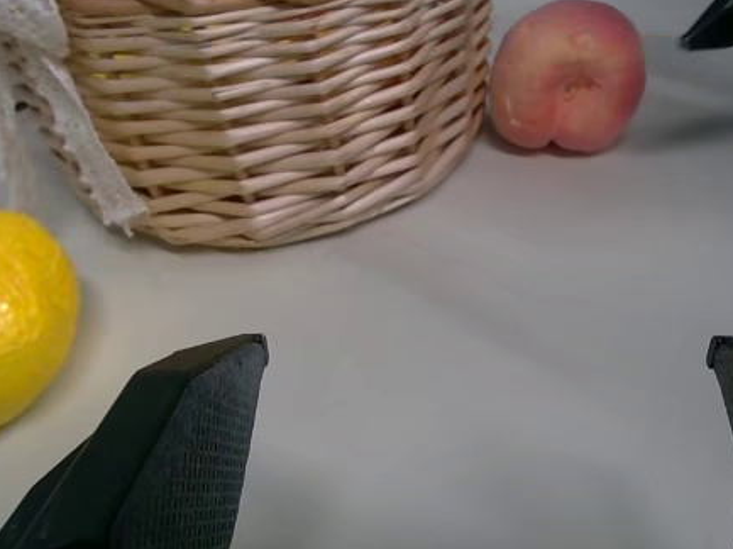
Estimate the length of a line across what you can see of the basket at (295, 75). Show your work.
Real span ~ 16.0 cm
Opposite edges: (71, 75), (486, 75)
Span in pixels = 486 - 71 = 415 px
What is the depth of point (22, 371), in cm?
18.0
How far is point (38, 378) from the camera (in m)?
0.186
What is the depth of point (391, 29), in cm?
21.9
